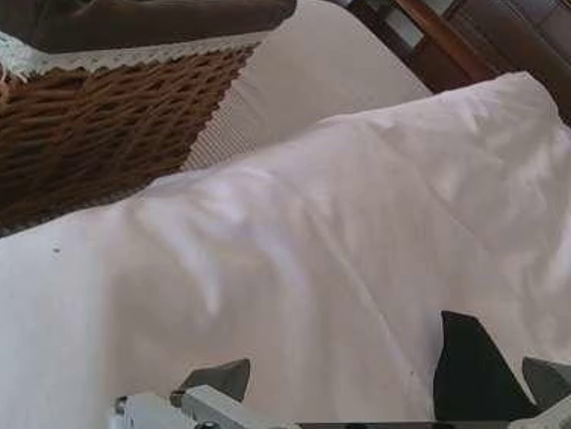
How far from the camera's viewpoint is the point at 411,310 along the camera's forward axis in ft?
1.156

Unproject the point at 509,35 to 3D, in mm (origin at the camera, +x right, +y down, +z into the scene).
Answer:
(1091, -873, 2825)

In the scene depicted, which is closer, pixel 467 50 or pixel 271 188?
pixel 271 188

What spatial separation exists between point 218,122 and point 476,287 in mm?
423

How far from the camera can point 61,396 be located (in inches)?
7.03

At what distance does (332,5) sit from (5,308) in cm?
147.7

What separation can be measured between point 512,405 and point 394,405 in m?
0.078

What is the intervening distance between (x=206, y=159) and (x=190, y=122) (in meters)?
0.113

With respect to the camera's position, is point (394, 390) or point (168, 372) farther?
point (394, 390)

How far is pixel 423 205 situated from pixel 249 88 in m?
0.489

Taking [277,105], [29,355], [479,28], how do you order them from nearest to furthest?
[29,355], [277,105], [479,28]

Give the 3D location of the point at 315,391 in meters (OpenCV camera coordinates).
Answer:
(0.014, 0.079, 0.264)

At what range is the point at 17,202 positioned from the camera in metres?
0.426

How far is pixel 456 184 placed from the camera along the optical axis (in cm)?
55.6

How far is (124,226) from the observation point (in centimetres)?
24.8

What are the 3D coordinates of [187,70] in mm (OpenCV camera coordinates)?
(-73, -108, 464)

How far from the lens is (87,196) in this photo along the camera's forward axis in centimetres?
50.5

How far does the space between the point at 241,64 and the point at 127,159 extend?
0.446ft

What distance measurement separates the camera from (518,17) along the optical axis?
9.136 ft

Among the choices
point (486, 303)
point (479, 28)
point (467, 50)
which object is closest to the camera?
point (486, 303)

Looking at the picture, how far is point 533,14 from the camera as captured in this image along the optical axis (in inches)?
108.41

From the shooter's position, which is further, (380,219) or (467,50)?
(467,50)

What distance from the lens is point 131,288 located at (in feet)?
0.728
